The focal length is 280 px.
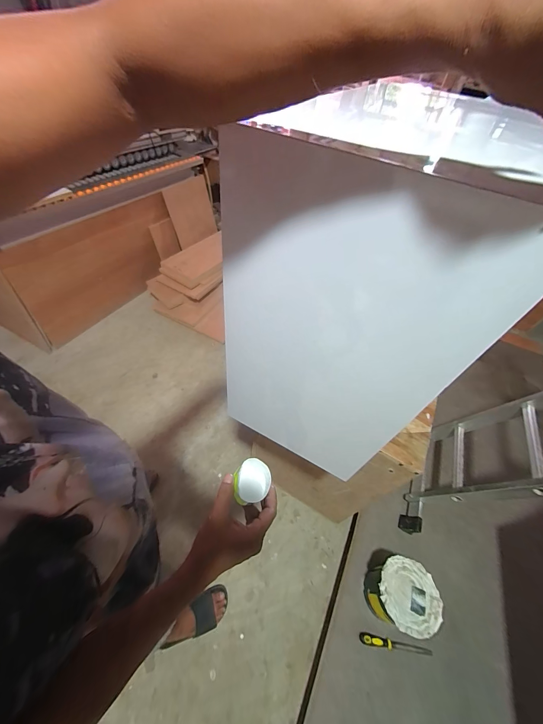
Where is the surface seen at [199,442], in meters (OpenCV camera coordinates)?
(-0.373, 0.416, 1.424)

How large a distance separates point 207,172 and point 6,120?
2.67 meters

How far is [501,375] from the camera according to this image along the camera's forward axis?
1851 mm

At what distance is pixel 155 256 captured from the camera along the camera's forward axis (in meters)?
1.99

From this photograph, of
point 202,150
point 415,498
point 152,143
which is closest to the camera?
point 415,498

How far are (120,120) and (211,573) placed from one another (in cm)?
45.7

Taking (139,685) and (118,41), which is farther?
(139,685)

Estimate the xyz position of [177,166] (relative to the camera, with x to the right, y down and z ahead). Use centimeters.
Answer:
(-63.2, -130.9, 183.2)

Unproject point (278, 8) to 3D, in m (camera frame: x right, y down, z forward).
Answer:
(0.004, -0.206, 0.160)

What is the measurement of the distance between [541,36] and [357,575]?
1400 mm

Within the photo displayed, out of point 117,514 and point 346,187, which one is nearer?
point 346,187

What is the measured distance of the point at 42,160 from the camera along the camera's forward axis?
18.0 centimetres

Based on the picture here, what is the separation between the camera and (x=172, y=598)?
0.32 m

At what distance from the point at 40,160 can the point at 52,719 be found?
1.542 ft

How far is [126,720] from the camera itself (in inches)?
32.42

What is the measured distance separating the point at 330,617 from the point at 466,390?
1491 millimetres

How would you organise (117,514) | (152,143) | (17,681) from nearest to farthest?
(17,681) < (117,514) < (152,143)

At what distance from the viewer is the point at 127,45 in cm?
17.8

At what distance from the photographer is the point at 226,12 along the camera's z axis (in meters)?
0.16

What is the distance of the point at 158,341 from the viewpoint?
182.1cm

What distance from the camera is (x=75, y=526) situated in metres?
0.27

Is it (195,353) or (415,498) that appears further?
(195,353)

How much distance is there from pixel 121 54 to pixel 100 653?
0.52 m
